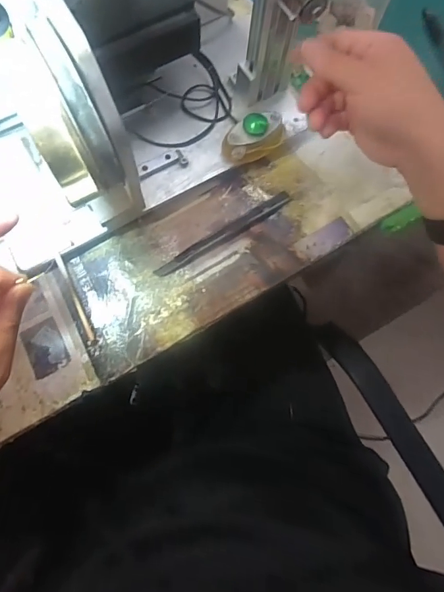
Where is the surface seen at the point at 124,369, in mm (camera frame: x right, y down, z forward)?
(-84, 57, 381)

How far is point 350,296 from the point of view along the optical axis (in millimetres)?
1119

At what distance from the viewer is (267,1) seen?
0.295 metres

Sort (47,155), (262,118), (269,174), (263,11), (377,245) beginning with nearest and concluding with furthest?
(47,155) → (263,11) → (262,118) → (269,174) → (377,245)

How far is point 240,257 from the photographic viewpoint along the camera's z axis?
0.405 metres

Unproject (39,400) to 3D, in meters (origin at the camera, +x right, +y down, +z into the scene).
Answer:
(-0.154, 0.082, 0.375)

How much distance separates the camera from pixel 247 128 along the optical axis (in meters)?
0.380

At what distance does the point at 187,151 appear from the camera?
405 mm

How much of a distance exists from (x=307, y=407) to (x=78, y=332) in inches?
11.92

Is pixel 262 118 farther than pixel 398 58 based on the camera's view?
Yes

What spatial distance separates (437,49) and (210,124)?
0.283 meters

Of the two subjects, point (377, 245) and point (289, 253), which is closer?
point (289, 253)

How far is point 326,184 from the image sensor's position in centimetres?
41.4

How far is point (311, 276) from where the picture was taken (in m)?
1.098

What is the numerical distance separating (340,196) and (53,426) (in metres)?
0.405

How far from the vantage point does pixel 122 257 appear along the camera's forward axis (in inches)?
15.69

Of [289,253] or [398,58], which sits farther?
[289,253]

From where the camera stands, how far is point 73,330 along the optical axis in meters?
0.386

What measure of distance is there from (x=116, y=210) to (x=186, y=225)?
7.2 centimetres

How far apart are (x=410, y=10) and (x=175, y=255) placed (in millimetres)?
465

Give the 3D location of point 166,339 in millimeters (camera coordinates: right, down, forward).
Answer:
(-50, 33, 389)

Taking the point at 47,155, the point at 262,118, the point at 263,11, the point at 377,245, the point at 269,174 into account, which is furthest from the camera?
the point at 377,245

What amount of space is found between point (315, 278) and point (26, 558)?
808mm
